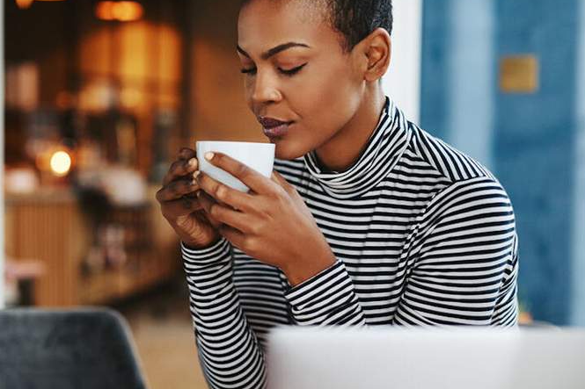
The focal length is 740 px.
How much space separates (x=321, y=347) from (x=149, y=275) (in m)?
5.57

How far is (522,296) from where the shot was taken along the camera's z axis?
8.02 feet

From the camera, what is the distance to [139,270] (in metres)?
5.81

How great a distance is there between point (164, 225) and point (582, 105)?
4.30 meters

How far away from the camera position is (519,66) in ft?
7.96

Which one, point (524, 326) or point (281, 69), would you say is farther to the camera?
point (524, 326)

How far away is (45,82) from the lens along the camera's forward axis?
21.8ft

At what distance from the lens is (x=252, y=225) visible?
882 mm

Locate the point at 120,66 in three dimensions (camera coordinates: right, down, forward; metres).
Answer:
(-1.70, -1.27, 7.26)

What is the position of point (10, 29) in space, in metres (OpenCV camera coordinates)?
(-2.51, -1.47, 6.49)

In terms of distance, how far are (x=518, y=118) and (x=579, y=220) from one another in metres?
0.38

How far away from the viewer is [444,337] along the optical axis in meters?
0.61

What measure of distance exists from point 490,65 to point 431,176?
1.41 m

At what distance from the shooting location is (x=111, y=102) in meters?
6.84

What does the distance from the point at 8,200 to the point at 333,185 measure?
11.6 ft

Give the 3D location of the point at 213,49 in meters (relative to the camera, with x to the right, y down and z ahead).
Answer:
(-0.83, -1.52, 7.72)

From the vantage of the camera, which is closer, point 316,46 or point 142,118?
point 316,46

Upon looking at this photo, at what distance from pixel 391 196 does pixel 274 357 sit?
597mm

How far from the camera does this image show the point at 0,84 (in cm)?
268

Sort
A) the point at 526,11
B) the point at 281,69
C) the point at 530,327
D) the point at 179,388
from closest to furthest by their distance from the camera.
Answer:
1. the point at 281,69
2. the point at 530,327
3. the point at 526,11
4. the point at 179,388

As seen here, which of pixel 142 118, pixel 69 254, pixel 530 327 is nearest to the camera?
pixel 530 327

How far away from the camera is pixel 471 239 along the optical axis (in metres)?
1.06
